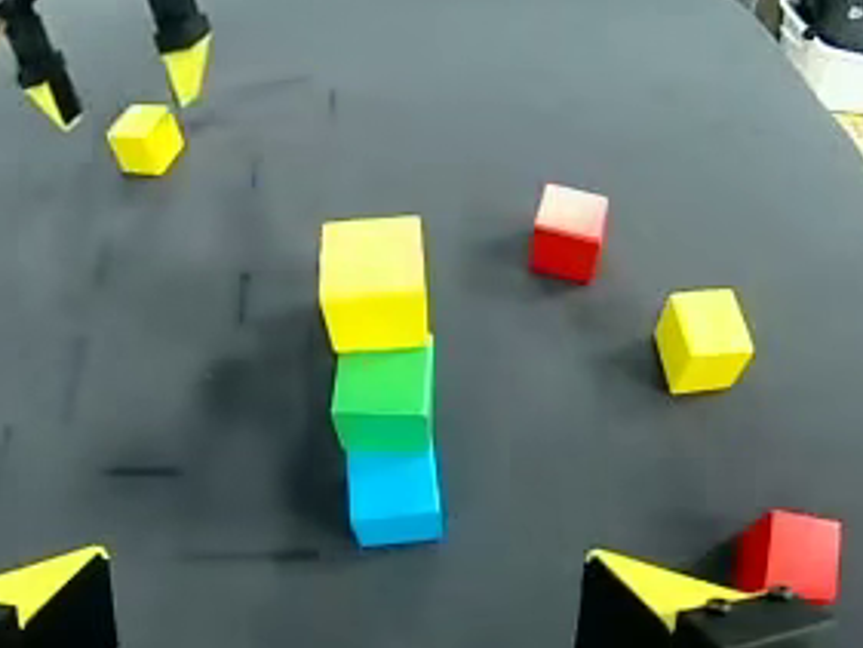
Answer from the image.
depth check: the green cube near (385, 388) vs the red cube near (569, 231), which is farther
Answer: the red cube
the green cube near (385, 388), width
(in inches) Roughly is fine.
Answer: 1 in
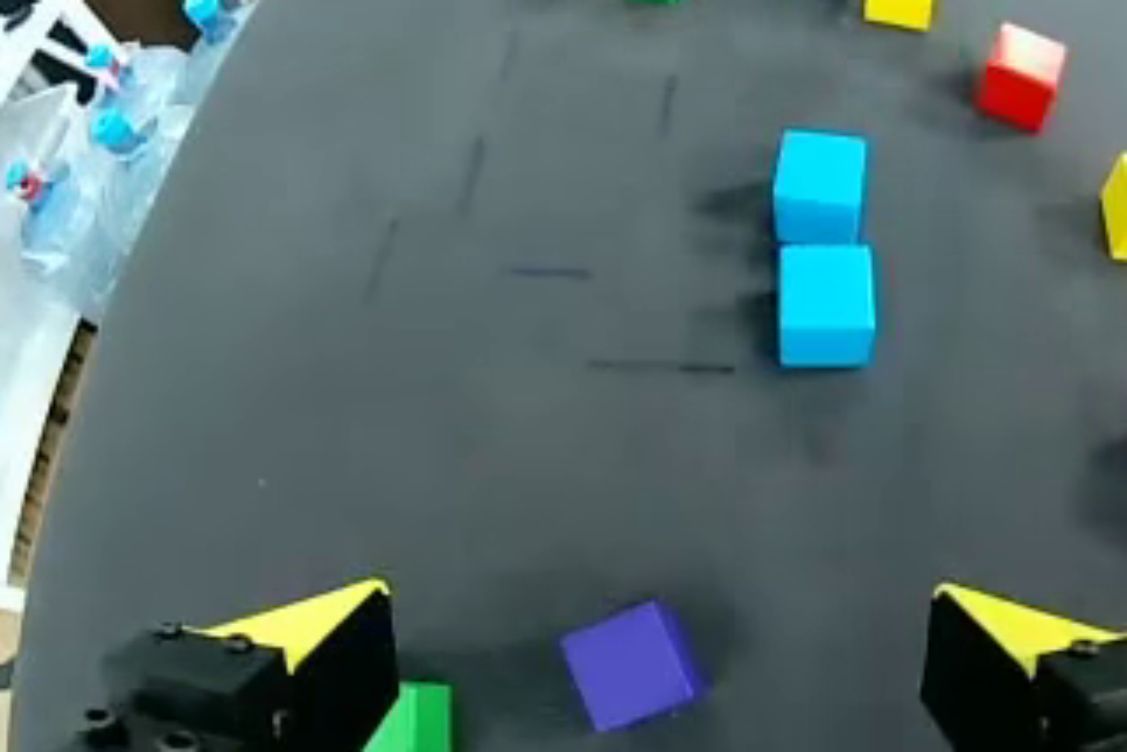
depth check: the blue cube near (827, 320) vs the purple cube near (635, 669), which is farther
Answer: the blue cube
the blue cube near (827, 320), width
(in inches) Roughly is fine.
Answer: 1 in
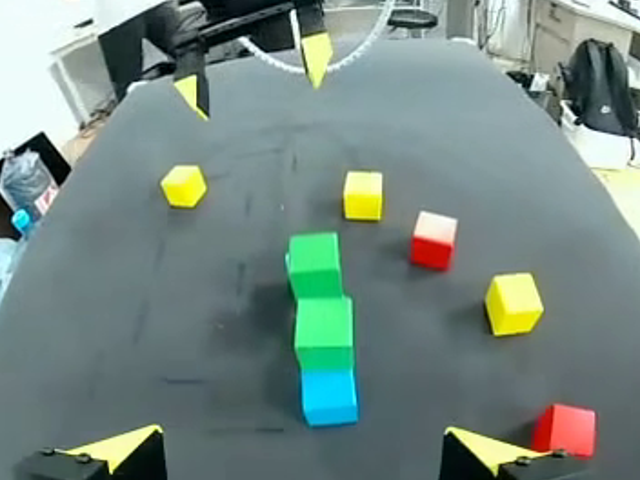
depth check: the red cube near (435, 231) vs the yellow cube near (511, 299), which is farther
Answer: the red cube
